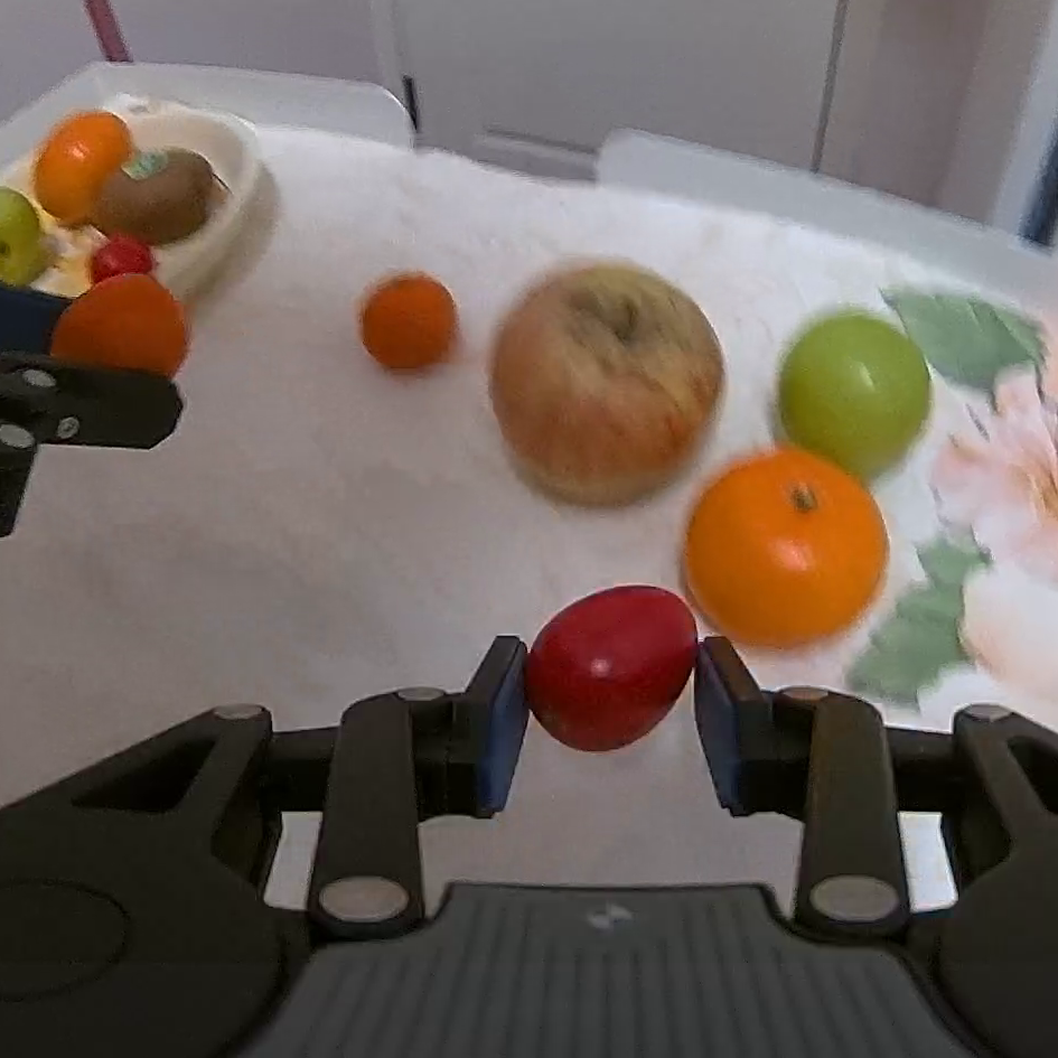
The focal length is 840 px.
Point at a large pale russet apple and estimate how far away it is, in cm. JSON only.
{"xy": [605, 365], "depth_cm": 22.3}
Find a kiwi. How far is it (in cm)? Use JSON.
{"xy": [157, 198], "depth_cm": 32.9}
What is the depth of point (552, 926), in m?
0.05
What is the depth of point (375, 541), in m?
0.26
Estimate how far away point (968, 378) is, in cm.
29.8
